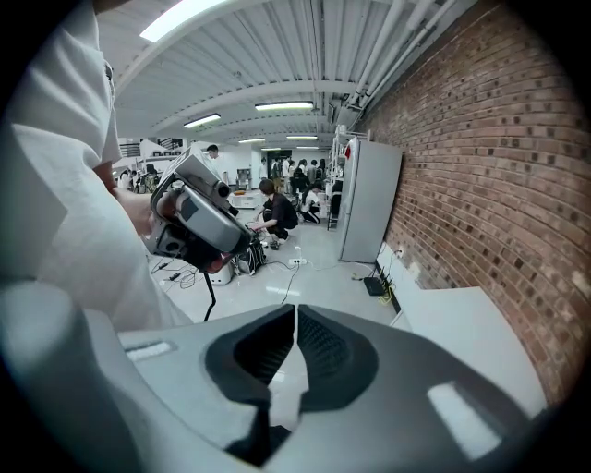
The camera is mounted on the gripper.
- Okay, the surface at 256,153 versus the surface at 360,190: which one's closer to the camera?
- the surface at 360,190
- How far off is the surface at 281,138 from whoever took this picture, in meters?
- 4.94 metres
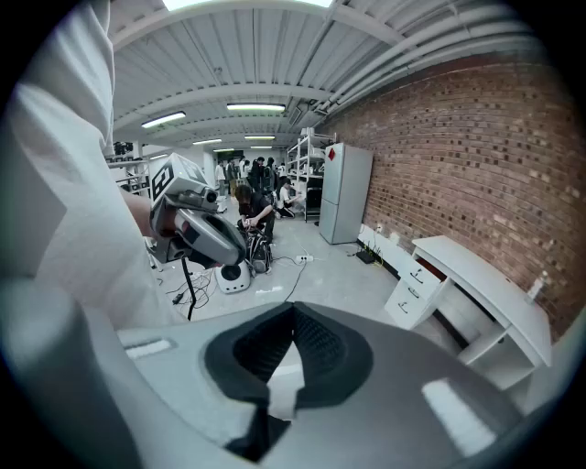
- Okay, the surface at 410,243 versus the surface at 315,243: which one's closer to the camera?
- the surface at 410,243
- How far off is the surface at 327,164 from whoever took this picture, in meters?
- 2.03 metres
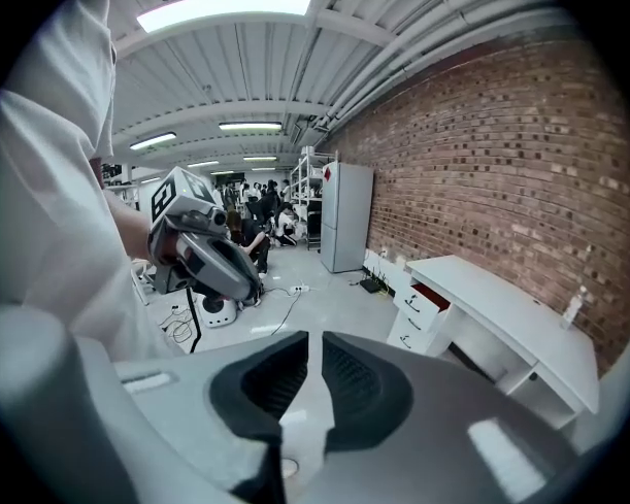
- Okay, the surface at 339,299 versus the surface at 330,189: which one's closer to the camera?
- the surface at 339,299
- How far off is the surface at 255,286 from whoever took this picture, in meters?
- 0.16 metres
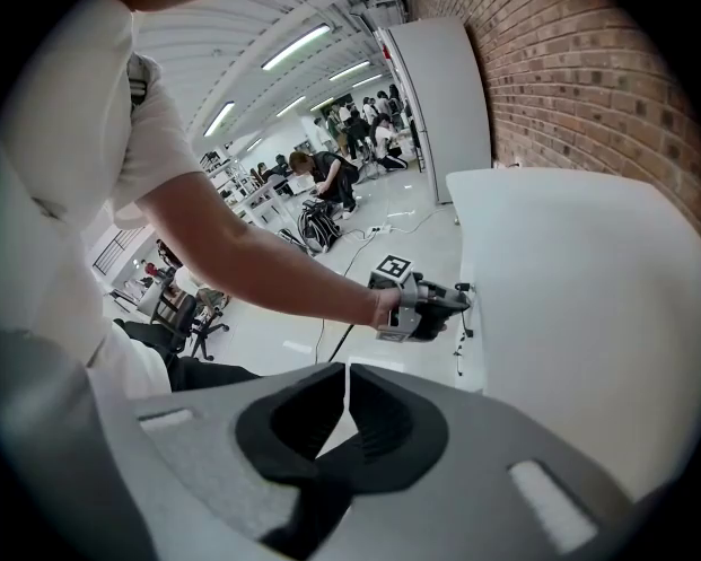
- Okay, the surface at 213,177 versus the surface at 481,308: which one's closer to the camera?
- the surface at 481,308
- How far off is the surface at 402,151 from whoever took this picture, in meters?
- 2.30 metres
